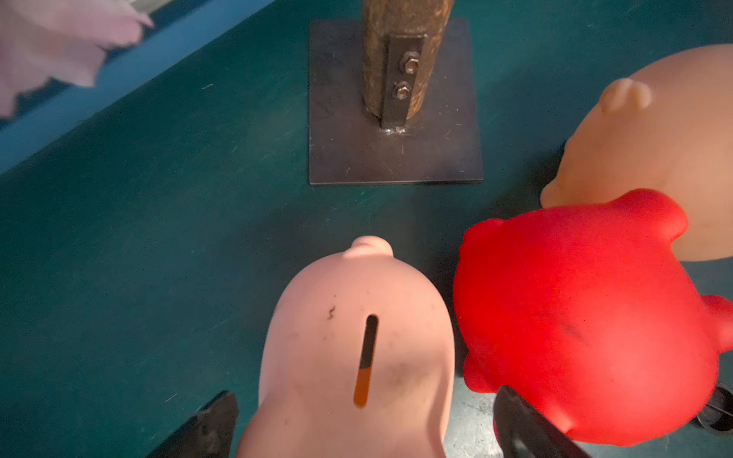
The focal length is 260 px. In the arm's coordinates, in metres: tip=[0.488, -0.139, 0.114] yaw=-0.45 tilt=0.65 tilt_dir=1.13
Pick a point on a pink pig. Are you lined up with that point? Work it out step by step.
Pink pig: at (317, 356)
Where the gripper would land if it went straight down: (363, 333)
Offset right in the picture ≈ -0.017 m
Offset up in the picture ≈ 0.008 m (measured in the arm's xy plane; from this camera angle, the point appears below the landing spot)
Picture right, in the arm's axes = (cos(yaw), sin(yaw)) = (cos(-0.45), sin(-0.45)) = (0.900, -0.435)
Picture up, in the arm's axes = (-sin(yaw), cos(yaw)) = (0.435, 0.900)
Move = offset right × picture right + offset up × picture up = -0.017 × (0.900, -0.435) + 0.008 × (0.435, 0.900) = (-0.012, 0.015) m
New position = tip + move = (0.488, -0.139) + (-0.012, 0.015) = (0.476, -0.124) m
Distance to move = √((-0.012)² + 0.015²) = 0.019 m
Lined up (within 0.02 m)? 0.019 < 0.02, so yes
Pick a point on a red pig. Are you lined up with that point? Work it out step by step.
Red pig: at (574, 317)
Where the gripper would land if it went straight down: (363, 333)
Offset right in the picture ≈ 0.089 m
Offset up in the picture ≈ 0.021 m
Picture right, in the arm's axes = (cos(yaw), sin(yaw)) = (cos(-0.45), sin(-0.45)) = (0.900, -0.435)
Picture up, in the arm's axes = (-sin(yaw), cos(yaw)) = (0.435, 0.900)
Move = offset right × picture right + offset up × picture up = 0.089 × (0.900, -0.435) + 0.021 × (0.435, 0.900) = (0.089, -0.020) m
New position = tip + move = (0.488, -0.139) + (0.089, -0.020) = (0.577, -0.159) m
Distance to move = √(0.089² + (-0.020)²) = 0.091 m
Lined up (within 0.02 m)? 0.091 ≥ 0.02, so no
